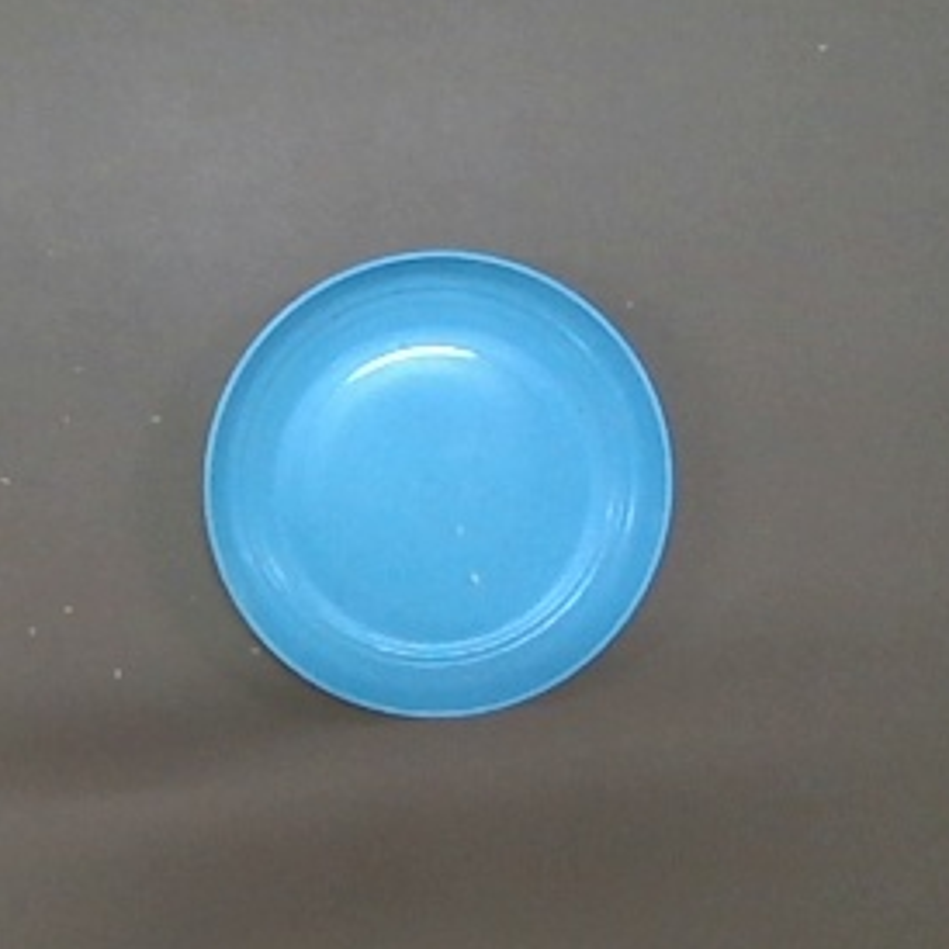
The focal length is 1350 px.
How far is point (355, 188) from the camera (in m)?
0.579
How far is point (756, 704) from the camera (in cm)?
60.2
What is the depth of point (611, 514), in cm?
57.9
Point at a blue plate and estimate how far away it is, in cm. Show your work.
Position in the image: (438, 462)
Edge pixels: (206, 484), (670, 484)
Span in the image = 670 - 206 = 464 px
Physical span ≈ 19.7 cm
Distance from the camera = focal length × physical span / span in the image = 1350 × 19.7 / 464 = 57.3 cm
